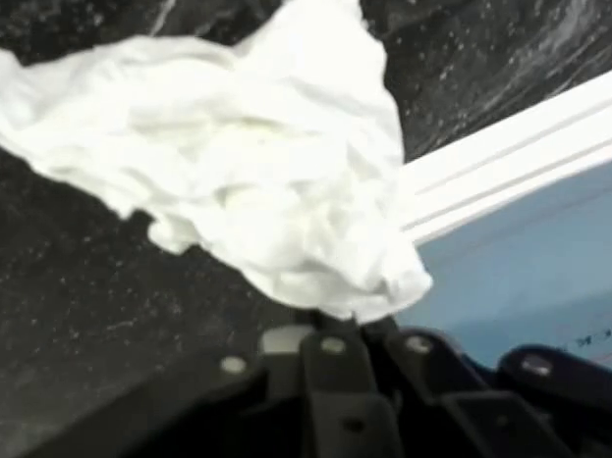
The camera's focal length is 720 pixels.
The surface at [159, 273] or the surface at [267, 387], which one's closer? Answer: The surface at [267, 387].
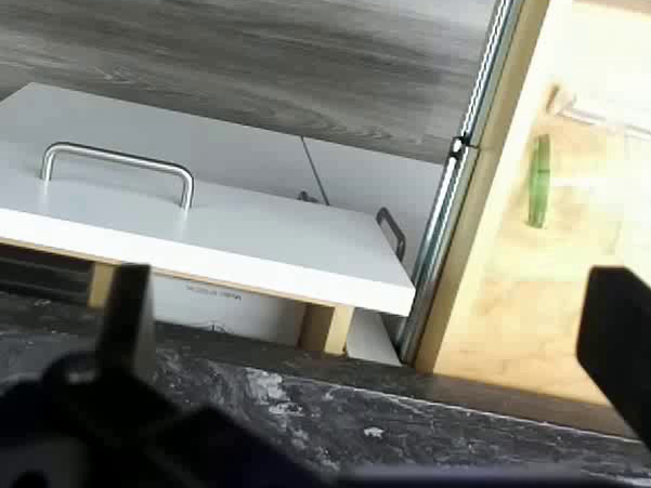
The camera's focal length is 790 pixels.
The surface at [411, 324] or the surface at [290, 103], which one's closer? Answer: The surface at [411, 324].
